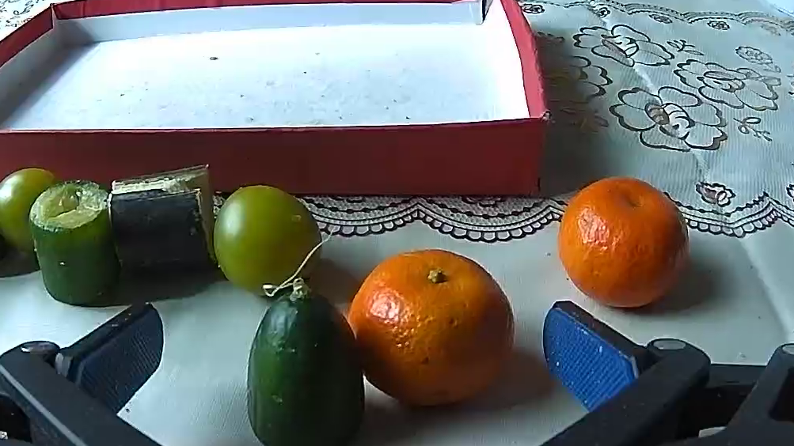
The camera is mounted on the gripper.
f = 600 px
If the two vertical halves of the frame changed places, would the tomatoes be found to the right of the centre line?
Yes.
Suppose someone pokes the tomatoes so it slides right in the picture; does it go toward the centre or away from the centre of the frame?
Toward the centre.
